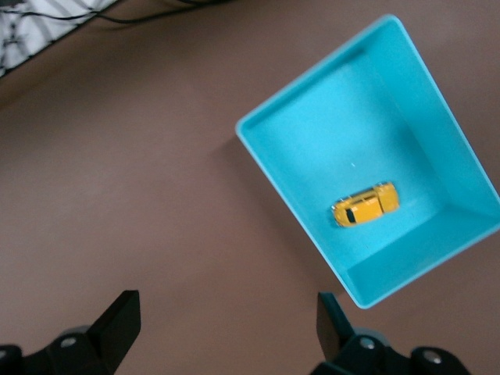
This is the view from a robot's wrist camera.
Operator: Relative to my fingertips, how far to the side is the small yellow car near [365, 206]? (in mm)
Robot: 195 mm to the right
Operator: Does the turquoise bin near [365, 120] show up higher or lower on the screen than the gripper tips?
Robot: Higher
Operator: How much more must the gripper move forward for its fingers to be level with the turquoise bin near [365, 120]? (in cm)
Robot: 34.3 cm
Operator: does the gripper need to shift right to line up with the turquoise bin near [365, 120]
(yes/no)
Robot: Yes
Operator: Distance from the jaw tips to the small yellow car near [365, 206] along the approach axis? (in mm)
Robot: 319 mm
